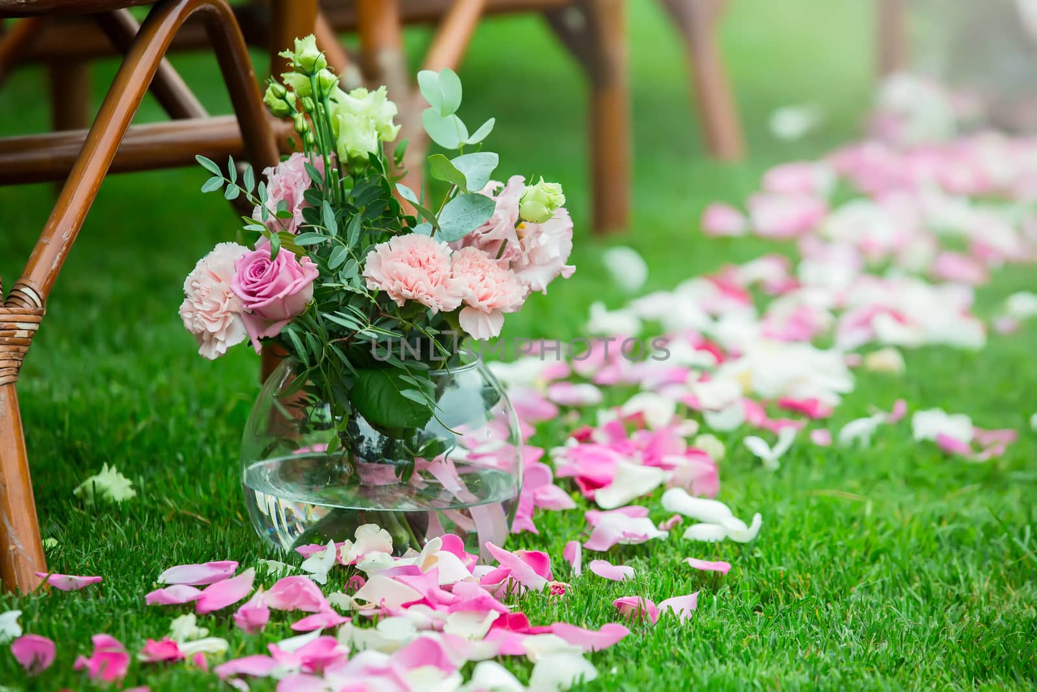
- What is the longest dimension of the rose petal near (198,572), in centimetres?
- 5.2cm.
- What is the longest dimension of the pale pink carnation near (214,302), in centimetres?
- 7.3cm.
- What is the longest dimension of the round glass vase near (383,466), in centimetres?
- 19.1cm.
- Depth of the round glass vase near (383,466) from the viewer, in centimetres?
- 104.2cm.
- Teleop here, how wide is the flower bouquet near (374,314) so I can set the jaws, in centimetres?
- 25.8cm.
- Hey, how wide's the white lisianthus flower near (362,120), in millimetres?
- 53mm.
